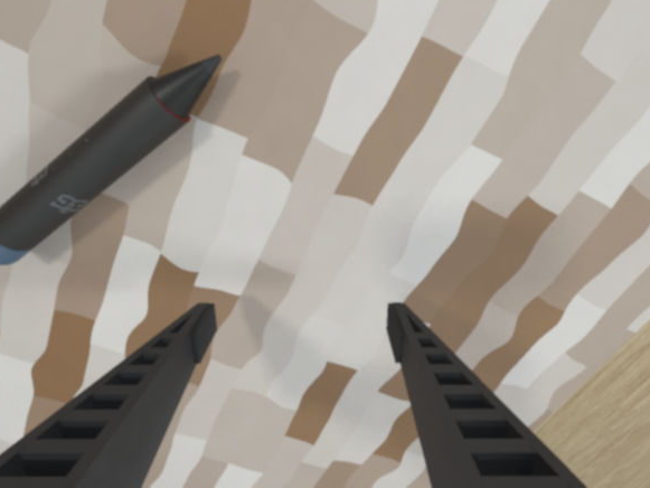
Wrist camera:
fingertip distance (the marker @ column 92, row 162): 9.2 centimetres
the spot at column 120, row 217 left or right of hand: Left
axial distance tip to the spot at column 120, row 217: 1.9 centimetres
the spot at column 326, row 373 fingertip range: 6.6 centimetres
